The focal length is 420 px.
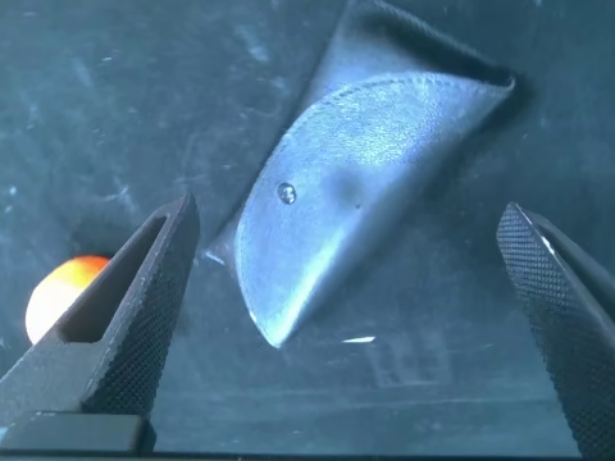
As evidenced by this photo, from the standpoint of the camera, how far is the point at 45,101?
227mm

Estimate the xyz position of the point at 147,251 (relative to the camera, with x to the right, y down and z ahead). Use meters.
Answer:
(-0.043, 0.006, 0.113)

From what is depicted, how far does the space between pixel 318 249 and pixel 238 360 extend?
0.147 m

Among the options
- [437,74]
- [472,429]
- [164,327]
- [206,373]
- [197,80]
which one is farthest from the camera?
[206,373]

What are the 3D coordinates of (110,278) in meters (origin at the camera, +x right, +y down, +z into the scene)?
(-0.048, 0.012, 0.103)

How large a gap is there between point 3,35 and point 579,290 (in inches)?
10.63

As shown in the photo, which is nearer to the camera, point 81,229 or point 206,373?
point 81,229

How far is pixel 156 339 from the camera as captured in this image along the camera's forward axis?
105 millimetres

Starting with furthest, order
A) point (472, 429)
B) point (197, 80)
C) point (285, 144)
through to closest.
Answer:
1. point (472, 429)
2. point (197, 80)
3. point (285, 144)

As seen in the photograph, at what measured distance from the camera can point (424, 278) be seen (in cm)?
23.1

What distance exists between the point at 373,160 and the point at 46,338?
0.413 feet

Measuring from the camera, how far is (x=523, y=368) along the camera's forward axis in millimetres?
247

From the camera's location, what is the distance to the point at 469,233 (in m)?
0.211

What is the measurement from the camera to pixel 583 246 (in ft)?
0.647

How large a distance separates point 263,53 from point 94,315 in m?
0.139

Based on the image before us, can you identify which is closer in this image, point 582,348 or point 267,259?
point 582,348

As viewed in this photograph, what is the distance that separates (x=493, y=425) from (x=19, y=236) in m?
0.352

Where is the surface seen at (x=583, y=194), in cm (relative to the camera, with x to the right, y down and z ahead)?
(12.6, -1.7, 18.5)

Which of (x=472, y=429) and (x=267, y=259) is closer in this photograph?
(x=267, y=259)

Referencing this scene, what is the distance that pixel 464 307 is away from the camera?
235mm

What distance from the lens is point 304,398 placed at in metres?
0.310

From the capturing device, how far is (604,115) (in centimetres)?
16.8

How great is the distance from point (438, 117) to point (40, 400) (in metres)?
0.144
